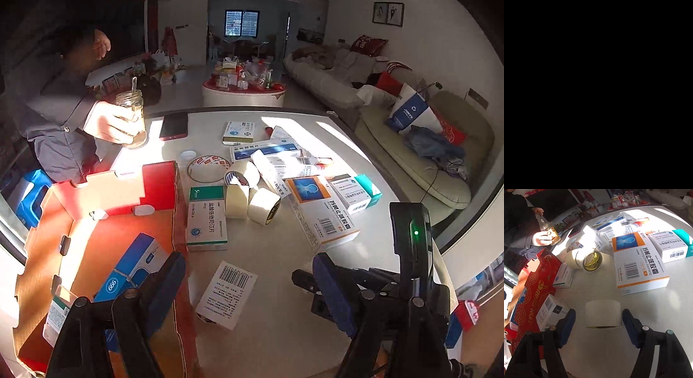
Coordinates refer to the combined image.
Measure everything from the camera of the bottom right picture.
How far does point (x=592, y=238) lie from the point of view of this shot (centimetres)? 18 cm.
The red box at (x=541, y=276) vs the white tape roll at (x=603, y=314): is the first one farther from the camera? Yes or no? Yes.
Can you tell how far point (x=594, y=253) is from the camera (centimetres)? 18 cm.
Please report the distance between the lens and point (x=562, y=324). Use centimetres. 8 cm.
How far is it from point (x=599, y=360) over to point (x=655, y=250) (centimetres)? 19 cm.
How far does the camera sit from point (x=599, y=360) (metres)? 0.10 m.
